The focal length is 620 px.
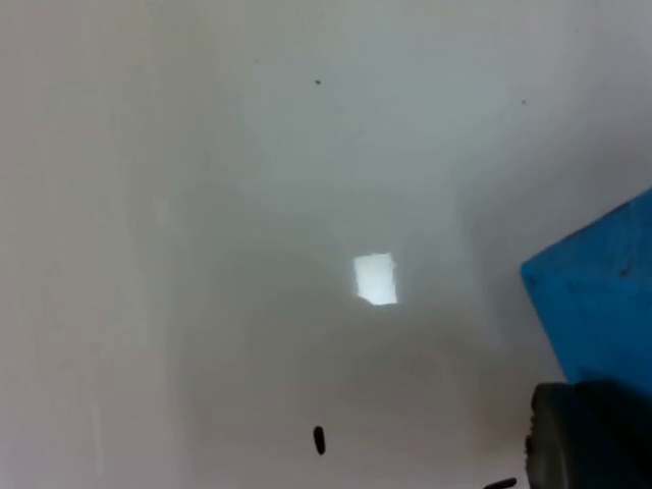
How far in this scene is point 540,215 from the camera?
5.39 inches

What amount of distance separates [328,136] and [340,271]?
2.7 centimetres

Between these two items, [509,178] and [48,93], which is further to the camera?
[509,178]

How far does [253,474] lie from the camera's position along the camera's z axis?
0.412 ft

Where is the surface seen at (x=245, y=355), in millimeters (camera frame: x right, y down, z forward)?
(-17, 20, 124)

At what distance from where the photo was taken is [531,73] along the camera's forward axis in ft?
0.44

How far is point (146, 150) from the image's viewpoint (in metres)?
0.12

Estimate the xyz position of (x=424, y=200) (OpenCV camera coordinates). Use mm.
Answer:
(20, -12, 131)

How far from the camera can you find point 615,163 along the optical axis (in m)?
0.14

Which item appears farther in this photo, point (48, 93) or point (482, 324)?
point (482, 324)

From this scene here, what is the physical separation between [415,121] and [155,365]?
0.07m

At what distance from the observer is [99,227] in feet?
0.38

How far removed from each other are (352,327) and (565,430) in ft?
0.15

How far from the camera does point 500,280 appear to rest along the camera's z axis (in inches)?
5.34

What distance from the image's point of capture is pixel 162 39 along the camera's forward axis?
4.63 inches

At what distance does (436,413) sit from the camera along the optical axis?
13.4 centimetres

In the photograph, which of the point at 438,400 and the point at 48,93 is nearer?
the point at 48,93

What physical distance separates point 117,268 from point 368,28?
68 millimetres

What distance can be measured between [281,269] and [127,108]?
42 mm

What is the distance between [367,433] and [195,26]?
0.09 m

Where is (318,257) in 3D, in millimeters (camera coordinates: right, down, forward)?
(-2, 0, 126)
